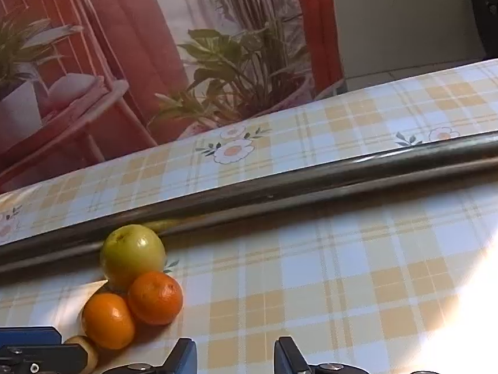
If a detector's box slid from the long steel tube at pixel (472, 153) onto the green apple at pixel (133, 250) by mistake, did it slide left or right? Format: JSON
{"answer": "left"}
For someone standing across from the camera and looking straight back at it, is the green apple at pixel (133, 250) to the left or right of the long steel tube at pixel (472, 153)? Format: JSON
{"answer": "right"}
